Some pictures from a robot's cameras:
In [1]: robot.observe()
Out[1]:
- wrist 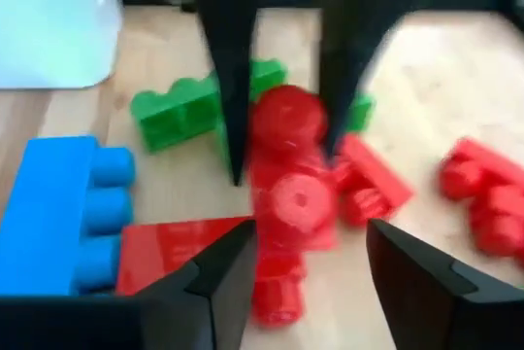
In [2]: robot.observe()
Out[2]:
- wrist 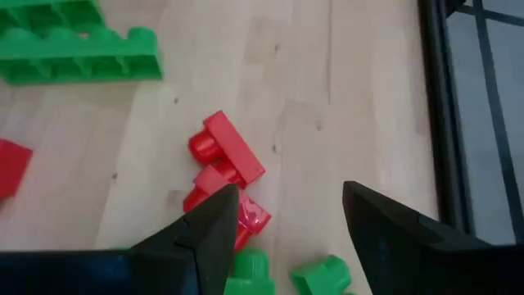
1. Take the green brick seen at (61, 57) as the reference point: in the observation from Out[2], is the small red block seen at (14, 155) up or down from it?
down
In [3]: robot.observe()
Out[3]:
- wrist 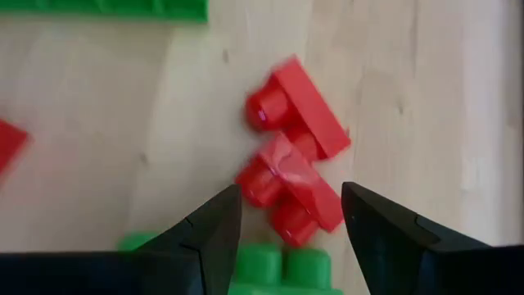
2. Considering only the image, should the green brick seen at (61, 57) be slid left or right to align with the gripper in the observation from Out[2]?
right
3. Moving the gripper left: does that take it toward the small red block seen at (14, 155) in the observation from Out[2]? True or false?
true
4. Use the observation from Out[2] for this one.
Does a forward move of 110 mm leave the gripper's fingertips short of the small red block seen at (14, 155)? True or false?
false
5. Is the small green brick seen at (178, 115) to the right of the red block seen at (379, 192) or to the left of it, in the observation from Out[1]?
left
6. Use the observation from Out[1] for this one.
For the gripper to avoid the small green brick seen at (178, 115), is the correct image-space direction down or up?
down
